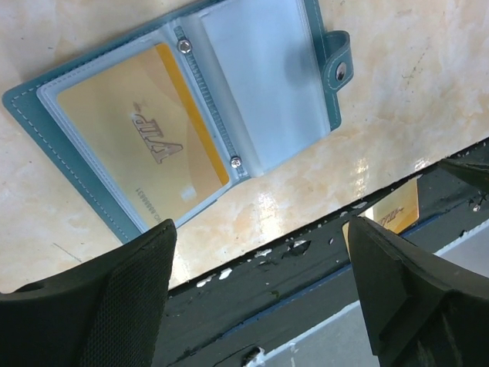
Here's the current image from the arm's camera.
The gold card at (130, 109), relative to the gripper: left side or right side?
Left.
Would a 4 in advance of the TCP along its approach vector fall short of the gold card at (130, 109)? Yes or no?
No.
